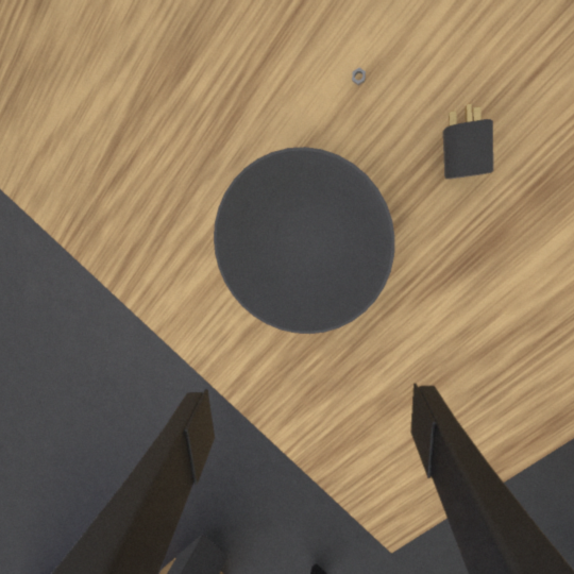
- I'm trying to aim at the nut at [356, 72] — tell me the sideways and up/down shift. Round it.
- 4 centimeters right and 16 centimeters up to line up with the nut at [356, 72].
- Estimate how much forward motion is left before the fingertips draw level with the nut at [356, 72]. Round it.
- 31 centimeters.
- Which is closer to the hand's fingertips, point [442, 251] or point [458, 70]?
- It would be point [442, 251].
- Using the camera on the wrist, should the hand be nudged up or down to point right at the plug at [468, 145]?
- That's a move up.
- Forward gap along the approach axis between gripper tips and the plug at [468, 145]? Round it.
- 26 centimeters forward.
- does the gripper's pointing line pass within 2.5 centimeters of the bowl at [304, 240]
(yes/no)
- Yes
- What is the forward (approach-axis) distance from the jaw tips to point [434, 298]? Round it.
- Point [434, 298]: 28 centimeters.
- To grab the plug at [468, 145], do I steer left or right?
- My answer: right.
